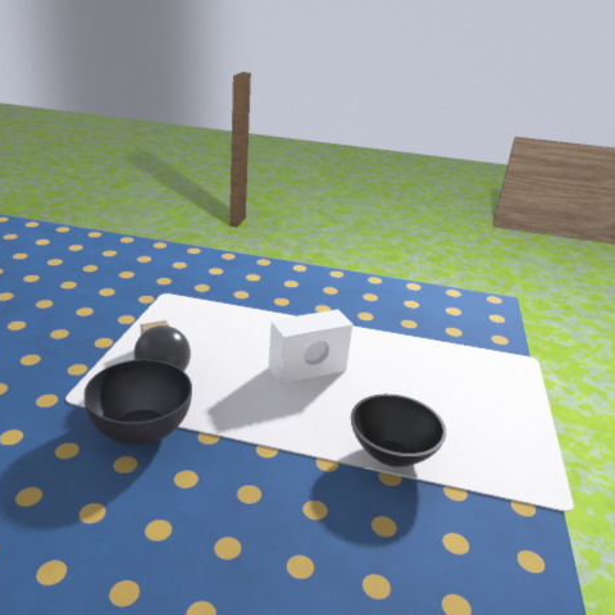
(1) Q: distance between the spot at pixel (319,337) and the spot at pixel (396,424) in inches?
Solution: 5
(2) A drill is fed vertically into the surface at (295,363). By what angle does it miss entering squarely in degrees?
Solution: 90
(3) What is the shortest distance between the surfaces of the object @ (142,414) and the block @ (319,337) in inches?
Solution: 4
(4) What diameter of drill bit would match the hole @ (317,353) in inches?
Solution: 1
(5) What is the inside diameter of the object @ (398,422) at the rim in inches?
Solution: 3
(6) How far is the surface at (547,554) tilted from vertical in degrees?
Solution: 90
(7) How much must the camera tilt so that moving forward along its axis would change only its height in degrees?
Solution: 61
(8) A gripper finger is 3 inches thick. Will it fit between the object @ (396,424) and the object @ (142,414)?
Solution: yes
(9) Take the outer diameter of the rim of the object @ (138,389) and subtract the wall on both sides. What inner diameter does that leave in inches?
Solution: 4
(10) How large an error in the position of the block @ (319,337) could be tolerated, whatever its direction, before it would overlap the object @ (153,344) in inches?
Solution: 3
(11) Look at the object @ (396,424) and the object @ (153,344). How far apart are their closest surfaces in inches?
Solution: 7
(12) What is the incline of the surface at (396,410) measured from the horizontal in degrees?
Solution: 59
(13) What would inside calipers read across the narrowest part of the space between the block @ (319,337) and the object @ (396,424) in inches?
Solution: 3
